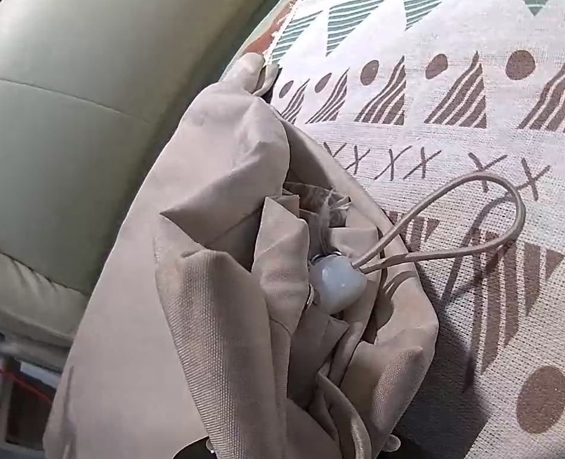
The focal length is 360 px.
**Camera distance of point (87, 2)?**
around 34.2 centimetres

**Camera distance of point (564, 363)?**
around 6.6 centimetres

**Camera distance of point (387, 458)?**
around 7.1 centimetres

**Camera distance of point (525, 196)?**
around 9.4 centimetres

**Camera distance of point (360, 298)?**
around 9.9 centimetres

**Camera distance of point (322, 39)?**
around 27.0 centimetres

